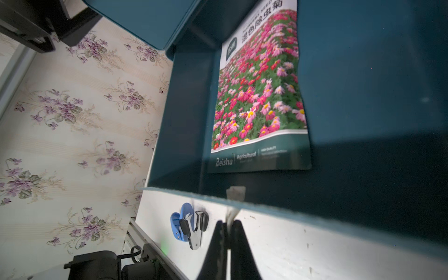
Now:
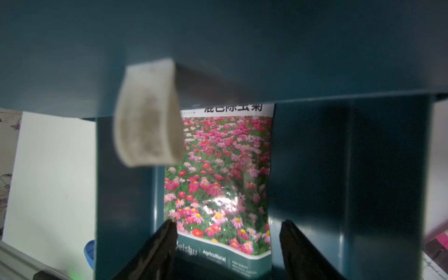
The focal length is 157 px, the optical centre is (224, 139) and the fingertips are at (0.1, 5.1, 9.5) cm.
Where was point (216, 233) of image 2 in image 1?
[248, 132]
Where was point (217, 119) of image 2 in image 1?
[249, 40]
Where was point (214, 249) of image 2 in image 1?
[246, 148]
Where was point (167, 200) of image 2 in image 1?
[215, 128]
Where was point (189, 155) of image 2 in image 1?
[231, 82]
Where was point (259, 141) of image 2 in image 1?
[281, 26]
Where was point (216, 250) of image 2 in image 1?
[248, 148]
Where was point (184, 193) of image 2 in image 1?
[226, 114]
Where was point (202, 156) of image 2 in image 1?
[240, 76]
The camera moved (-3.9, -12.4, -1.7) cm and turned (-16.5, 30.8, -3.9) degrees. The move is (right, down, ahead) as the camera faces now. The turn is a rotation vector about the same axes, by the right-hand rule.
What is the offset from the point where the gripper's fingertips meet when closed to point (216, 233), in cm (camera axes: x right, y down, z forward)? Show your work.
Same point in image 1: (248, 132)
Lens distortion: small
Corrected for the turn = (248, 132) rotated by (16.5, -30.8, 3.9) degrees = (161, 80)
Disparity in y = 80 - 233 = -153 px
Pixels from centre = 80 - 139 = -59 px
Depth = (focal length · move down - pixels from centre · move ahead) / disparity = (157 · (-12.4) - (-59) · (-1.7)) / (-153) = (-1946.8 - 100.3) / (-153) = -2047.1 / (-153) = 13.4 cm
Right of the camera ≈ -0.7 cm
Down from the camera ≈ 7.5 cm
Offset = (right, down, depth) - fingertips = (-0.7, 7.5, 13.4) - (0.1, 5.1, 9.5) = (-0.8, 2.4, 3.9) cm
Would closing now pinch that exact spot? no
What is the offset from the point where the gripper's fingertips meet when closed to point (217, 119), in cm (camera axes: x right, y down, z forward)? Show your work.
Same point in image 1: (249, 40)
Lens distortion: small
Corrected for the turn = (249, 40) rotated by (16.5, -30.8, 3.9) degrees = (167, -50)
Disparity in y = -50 - 119 = -169 px
Pixels from centre = -50 - 139 = -189 px
Depth = (focal length · move down - pixels from centre · move ahead) / disparity = (157 · (-12.4) - (-189) · (-1.7)) / (-169) = (-1946.8 - 321.3) / (-169) = -2268.1 / (-169) = 13.4 cm
Right of the camera = (x - centre x) · depth / focal length = (217 - 224) · 13.4 / 157 = -0.6 cm
Down from the camera = (y - centre y) · depth / focal length = (119 - 139) · 13.4 / 157 = -1.7 cm
Offset = (right, down, depth) - fingertips = (-0.6, -1.7, 13.4) - (0.1, 5.1, 9.5) = (-0.7, -6.8, 3.9) cm
Would closing now pinch that exact spot? no
